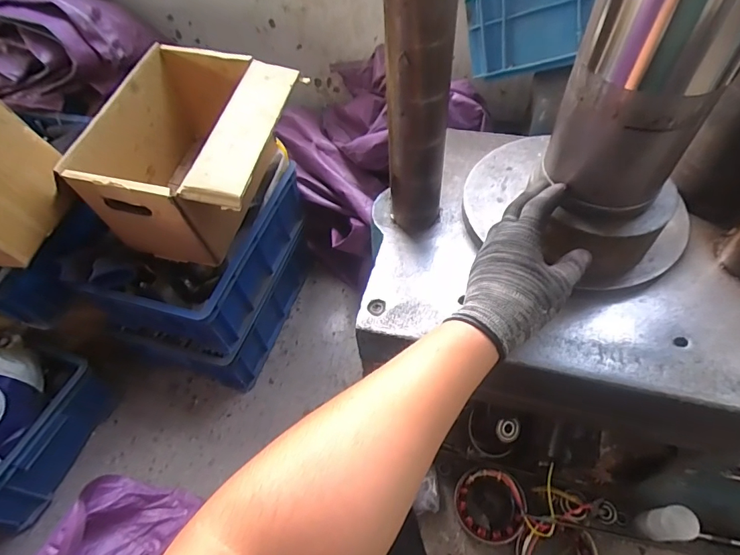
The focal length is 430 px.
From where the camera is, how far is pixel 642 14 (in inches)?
12.56

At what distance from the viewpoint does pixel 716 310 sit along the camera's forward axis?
0.469m

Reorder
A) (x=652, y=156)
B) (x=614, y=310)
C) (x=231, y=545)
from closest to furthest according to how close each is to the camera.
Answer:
(x=231, y=545)
(x=652, y=156)
(x=614, y=310)

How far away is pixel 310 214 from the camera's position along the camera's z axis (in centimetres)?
100.7

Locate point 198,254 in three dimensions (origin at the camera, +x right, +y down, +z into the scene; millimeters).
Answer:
(-294, -40, 730)

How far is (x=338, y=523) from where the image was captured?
26.5 centimetres

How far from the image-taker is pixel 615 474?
0.658m

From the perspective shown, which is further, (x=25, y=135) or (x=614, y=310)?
(x=25, y=135)

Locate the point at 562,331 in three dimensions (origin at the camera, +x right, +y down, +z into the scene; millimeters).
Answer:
(209, 59, 465)

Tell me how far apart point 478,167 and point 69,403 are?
0.842 metres

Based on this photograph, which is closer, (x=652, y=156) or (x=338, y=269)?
(x=652, y=156)

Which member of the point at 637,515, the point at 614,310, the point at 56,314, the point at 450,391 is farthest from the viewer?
the point at 56,314

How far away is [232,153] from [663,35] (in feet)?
1.716

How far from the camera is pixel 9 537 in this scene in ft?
2.593

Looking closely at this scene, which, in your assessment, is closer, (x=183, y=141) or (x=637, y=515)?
(x=637, y=515)

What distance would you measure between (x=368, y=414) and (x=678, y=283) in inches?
16.03

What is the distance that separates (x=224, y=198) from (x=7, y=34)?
619 mm

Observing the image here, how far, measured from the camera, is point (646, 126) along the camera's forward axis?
34.9 cm

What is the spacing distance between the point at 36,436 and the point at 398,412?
2.571 feet

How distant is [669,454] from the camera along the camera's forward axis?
24.58 inches

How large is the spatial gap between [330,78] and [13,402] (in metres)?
0.945

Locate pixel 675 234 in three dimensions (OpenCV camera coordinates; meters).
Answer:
(0.359, -0.051, 0.502)

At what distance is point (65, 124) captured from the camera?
0.853 meters
